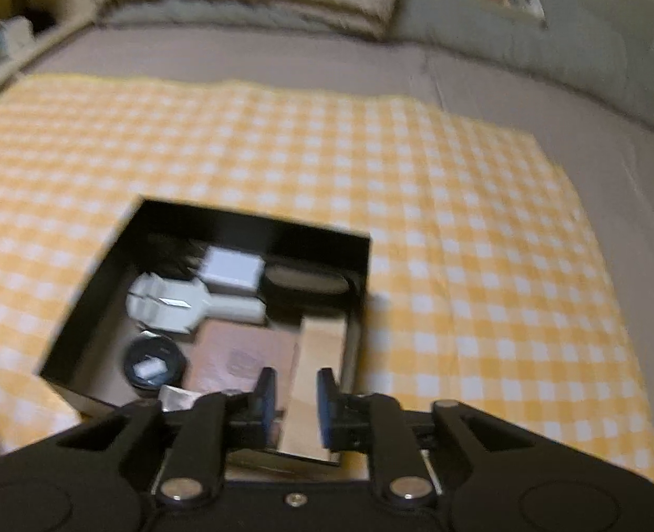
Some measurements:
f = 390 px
Is pixel <148, 72> at a shallower depth than pixel <315, 44>?
Answer:
Yep.
Is pixel <26, 177> at a shallower depth than pixel <225, 215>?
Answer:
Nope.
Is pixel <216, 282> at a shallower depth than pixel <126, 61>?
Answer:
Yep.
camera to pixel <270, 274> distance pls
I need it in centimeters.
Answer:
Its depth is about 30.7 cm.
Using depth, how far is pixel <225, 215> from pixel <315, 44>? I need it in centimeters.
Answer:
roughly 62.5 cm
Not the pixel distance, the real one: how far is pixel <270, 274> from pixel <126, 61>? I need it in centimeters.
Answer:
It comes to 64.7 cm.
